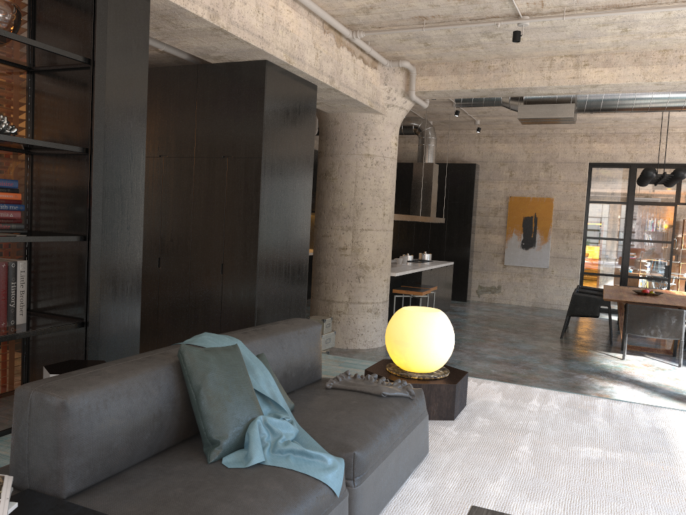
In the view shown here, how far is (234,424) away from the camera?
2079mm

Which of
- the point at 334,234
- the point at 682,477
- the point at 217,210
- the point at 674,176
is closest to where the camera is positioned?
the point at 682,477

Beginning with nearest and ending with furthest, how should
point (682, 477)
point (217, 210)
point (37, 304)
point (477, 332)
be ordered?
point (682, 477)
point (37, 304)
point (217, 210)
point (477, 332)

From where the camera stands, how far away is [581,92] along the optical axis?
703cm

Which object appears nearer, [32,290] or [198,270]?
[32,290]

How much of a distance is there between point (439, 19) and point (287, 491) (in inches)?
199

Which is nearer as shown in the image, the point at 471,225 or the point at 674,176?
the point at 674,176

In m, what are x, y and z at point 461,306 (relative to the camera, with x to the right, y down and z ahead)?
(2.47, 1.01, 12.35)

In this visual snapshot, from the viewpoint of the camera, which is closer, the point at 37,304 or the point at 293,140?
the point at 37,304

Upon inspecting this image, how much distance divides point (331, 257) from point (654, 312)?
4.32 metres

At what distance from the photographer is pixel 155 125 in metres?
5.67

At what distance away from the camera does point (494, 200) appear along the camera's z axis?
43.0 feet

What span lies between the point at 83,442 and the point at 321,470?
2.56 feet

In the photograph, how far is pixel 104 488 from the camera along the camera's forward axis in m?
1.82

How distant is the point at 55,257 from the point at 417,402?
2.40 meters

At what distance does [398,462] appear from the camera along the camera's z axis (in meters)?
2.68

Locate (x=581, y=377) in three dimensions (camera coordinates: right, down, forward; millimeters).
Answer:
(2744, 1386, 6845)

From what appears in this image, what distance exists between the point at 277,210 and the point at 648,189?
31.2 feet

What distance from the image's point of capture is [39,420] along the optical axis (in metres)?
1.72

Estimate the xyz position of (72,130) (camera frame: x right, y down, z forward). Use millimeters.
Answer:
(-1649, -772, 3614)

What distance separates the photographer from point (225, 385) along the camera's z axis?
84.3 inches

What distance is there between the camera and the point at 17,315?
3368 mm

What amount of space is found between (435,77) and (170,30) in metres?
3.81
